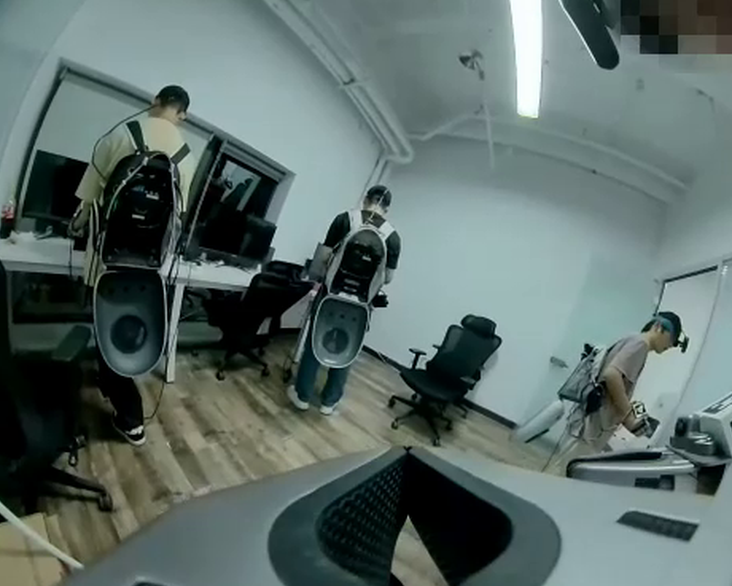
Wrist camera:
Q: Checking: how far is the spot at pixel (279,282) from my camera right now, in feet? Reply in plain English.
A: Around 5.4 ft.
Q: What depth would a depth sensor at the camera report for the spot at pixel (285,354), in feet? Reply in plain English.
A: Depth: 8.4 ft.
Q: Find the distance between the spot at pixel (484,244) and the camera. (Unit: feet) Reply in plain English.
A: I'd estimate 9.1 ft.
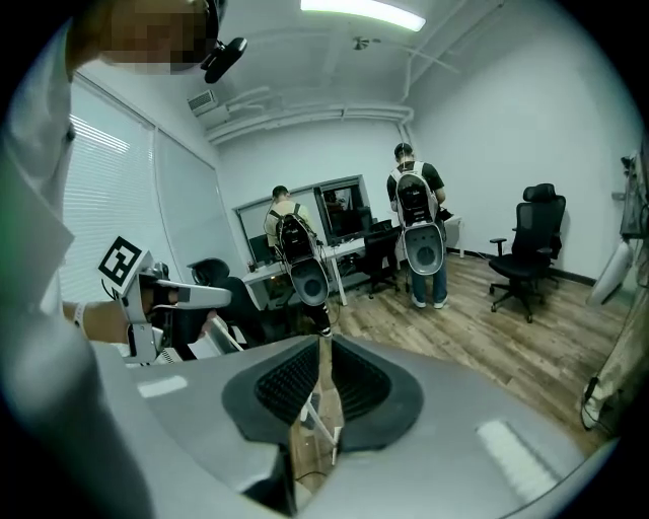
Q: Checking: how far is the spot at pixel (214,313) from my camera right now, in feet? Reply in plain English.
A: Around 0.6 ft.
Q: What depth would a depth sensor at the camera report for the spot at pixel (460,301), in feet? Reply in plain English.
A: Depth: 4.4 ft.
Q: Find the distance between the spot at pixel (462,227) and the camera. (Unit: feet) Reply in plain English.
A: I'd estimate 7.2 ft.
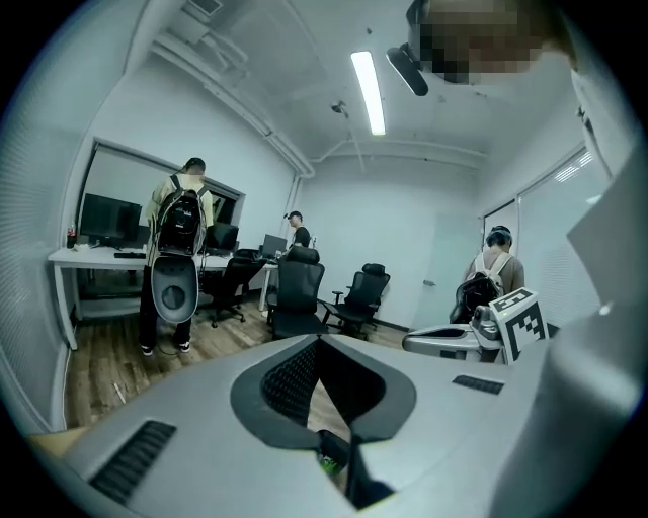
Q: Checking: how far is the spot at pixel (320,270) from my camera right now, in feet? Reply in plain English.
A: Around 5.8 ft.
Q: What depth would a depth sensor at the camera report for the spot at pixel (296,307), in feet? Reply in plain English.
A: Depth: 5.2 ft.
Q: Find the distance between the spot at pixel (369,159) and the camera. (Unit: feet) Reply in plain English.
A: I'd estimate 9.9 ft.
